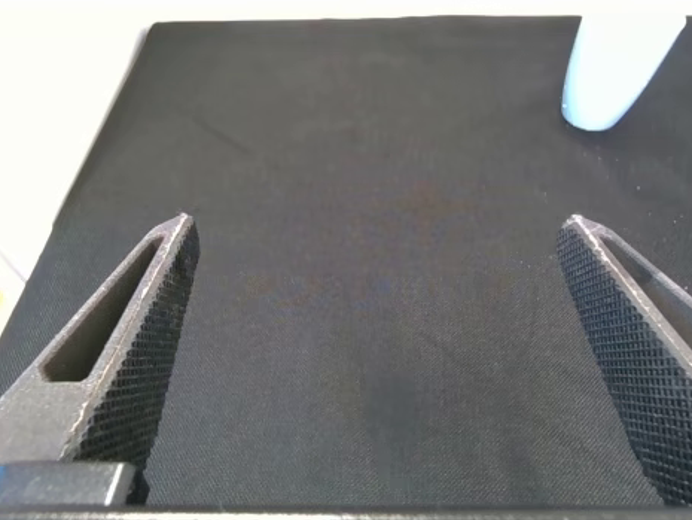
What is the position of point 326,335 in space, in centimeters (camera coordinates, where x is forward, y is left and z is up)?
(31.6, 1.3, -5.0)

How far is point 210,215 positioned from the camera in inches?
15.51

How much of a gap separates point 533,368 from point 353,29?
1.634 feet

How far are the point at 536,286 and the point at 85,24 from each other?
0.52 meters

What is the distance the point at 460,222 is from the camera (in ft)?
1.28

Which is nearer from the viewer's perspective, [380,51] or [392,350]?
[392,350]

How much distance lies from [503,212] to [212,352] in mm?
253

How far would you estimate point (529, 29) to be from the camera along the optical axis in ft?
1.99

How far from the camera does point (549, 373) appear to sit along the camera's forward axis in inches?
11.62

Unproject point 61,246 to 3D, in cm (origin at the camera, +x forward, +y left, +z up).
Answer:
(37.0, 22.4, 1.1)

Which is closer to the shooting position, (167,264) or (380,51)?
(167,264)

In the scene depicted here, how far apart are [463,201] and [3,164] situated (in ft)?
1.18

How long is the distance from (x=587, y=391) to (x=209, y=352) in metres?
0.23

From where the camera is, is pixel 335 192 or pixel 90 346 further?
pixel 335 192

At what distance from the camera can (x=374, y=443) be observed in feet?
0.88

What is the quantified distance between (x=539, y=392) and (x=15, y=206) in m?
0.39

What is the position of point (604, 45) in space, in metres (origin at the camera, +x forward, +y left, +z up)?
(0.403, -0.216, 0.179)

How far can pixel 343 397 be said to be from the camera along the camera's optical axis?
28.6 centimetres

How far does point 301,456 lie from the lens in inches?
10.29

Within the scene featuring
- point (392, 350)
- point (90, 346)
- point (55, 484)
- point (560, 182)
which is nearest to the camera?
point (55, 484)

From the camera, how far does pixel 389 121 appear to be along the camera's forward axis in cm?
48.5

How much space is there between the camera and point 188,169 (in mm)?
432

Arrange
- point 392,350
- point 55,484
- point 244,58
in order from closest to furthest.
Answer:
point 55,484 → point 392,350 → point 244,58
